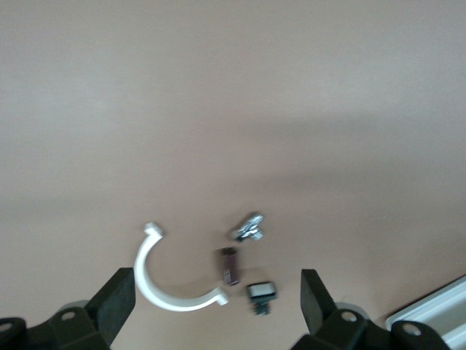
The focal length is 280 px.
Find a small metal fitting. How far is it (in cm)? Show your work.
Position in the image: (248, 229)
Endpoints: (239, 241), (263, 218)
Size in pixels = √((263 - 239)² + (241 - 218)²) = 33 px
Real size ≈ 5.8 cm
Distance from the camera = focal length × real size / size in pixels = 280 × 5.8 / 33 = 49.2 cm
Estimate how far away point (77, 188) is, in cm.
44.8
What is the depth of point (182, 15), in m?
0.414
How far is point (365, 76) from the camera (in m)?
0.473
